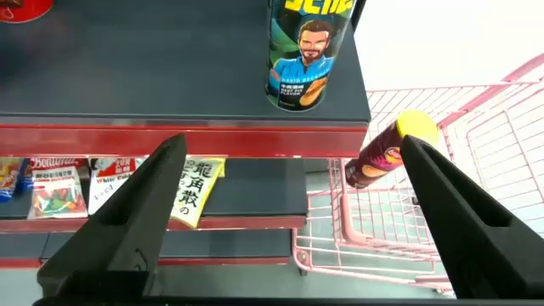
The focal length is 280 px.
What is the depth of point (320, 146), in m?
0.29
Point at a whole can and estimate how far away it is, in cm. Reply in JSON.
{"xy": [378, 161], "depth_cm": 47.4}
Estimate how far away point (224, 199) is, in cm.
65.5
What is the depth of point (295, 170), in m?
0.69
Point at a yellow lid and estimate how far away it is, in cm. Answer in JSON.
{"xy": [416, 124], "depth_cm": 41.4}
